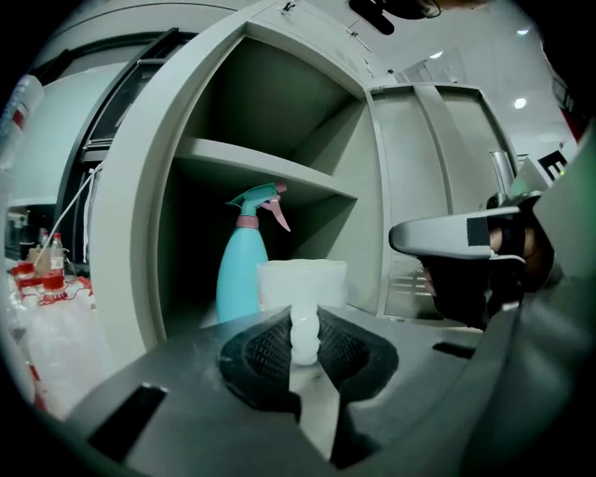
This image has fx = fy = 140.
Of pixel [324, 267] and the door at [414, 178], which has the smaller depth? Pixel [324, 267].
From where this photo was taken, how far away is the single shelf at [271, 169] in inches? 6.0 inches.
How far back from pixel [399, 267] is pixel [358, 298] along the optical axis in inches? 1.6 inches.
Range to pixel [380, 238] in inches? 7.7 inches.
